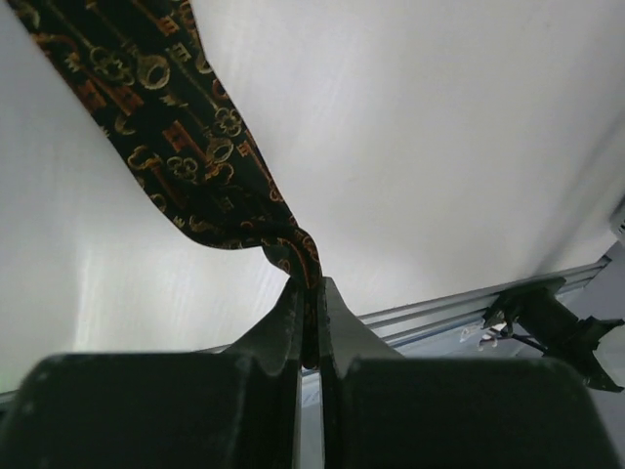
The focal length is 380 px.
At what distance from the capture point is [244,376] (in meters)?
0.036

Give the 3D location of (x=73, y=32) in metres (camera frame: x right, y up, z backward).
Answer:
(-0.065, 0.053, -0.103)

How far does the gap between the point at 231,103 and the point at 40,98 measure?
0.057 metres

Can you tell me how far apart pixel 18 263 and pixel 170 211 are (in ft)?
0.180

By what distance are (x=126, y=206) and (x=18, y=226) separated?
0.033 m

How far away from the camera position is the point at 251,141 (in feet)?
0.493

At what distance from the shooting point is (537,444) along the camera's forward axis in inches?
1.15

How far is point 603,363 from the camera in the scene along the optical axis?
44.8cm

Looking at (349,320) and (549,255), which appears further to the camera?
(549,255)

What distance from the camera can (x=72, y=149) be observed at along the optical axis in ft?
0.395

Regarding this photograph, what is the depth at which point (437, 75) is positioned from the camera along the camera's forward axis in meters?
0.186

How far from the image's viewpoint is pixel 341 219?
0.711 ft

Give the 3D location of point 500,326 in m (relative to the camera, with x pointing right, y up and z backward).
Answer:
(0.282, -0.148, -0.577)

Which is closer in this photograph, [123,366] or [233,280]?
[123,366]

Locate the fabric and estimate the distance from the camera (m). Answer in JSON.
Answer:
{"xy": [186, 127], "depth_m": 0.133}

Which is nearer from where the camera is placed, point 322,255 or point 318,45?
point 318,45

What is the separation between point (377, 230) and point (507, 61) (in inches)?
4.62

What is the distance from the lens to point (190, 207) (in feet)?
0.486
